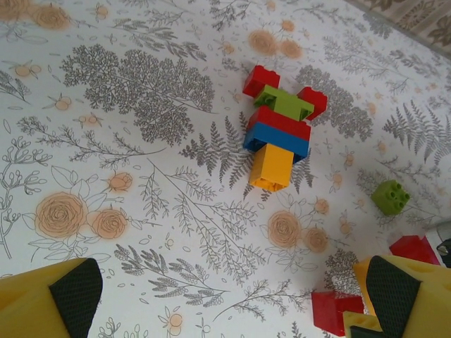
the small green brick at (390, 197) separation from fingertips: 30 centimetres
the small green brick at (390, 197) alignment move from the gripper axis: right 19 centimetres, down 10 centimetres
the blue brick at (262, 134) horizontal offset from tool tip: right 3 centimetres
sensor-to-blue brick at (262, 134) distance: 28 centimetres
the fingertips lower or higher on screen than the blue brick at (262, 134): lower
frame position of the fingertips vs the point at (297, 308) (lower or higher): higher
